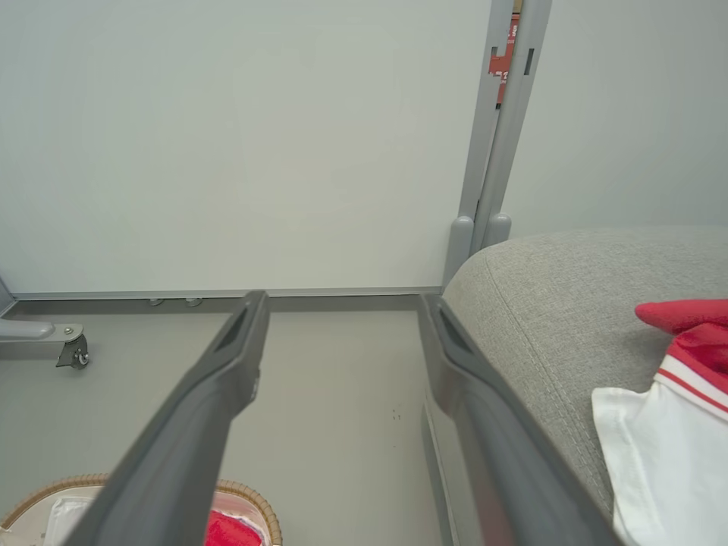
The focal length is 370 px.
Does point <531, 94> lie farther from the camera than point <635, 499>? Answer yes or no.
Yes.

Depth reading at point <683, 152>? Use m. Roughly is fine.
0.64

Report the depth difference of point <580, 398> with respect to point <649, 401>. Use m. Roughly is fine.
0.04

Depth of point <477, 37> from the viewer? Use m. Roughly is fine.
0.53

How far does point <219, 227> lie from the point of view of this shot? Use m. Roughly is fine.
0.66

